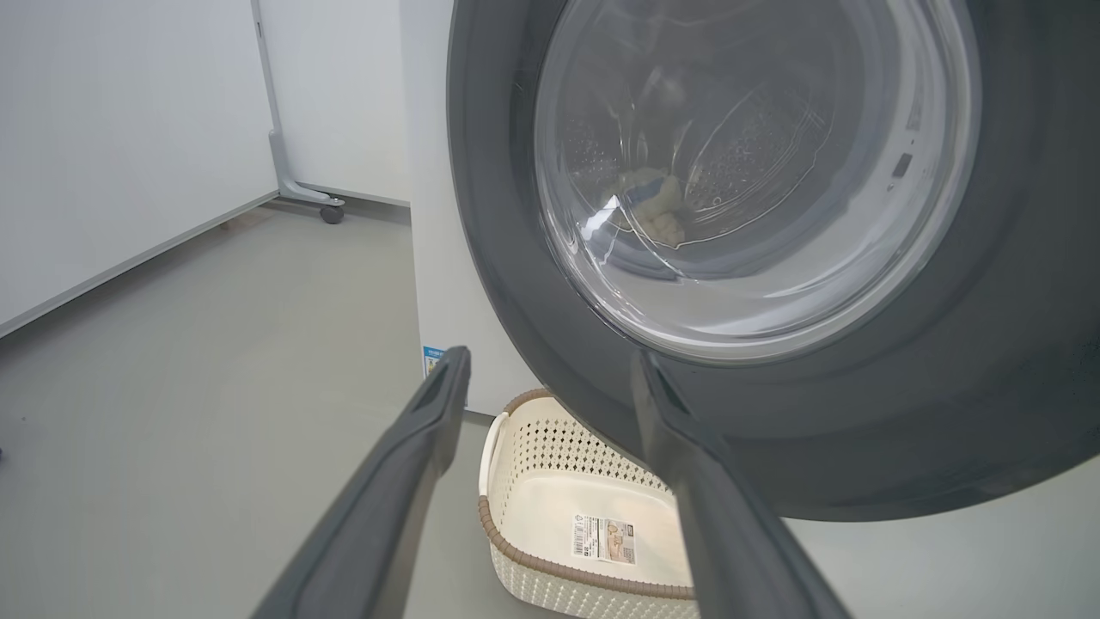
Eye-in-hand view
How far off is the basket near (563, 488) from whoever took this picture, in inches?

I'd estimate 22.8 inches.

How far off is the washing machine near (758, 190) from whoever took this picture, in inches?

I'd estimate 16.3 inches.

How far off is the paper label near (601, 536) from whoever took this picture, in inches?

I'd estimate 20.7 inches.

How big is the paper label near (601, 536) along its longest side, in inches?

Roughly 3.1 inches.

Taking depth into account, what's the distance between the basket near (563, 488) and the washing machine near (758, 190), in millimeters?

roughly 446 millimeters

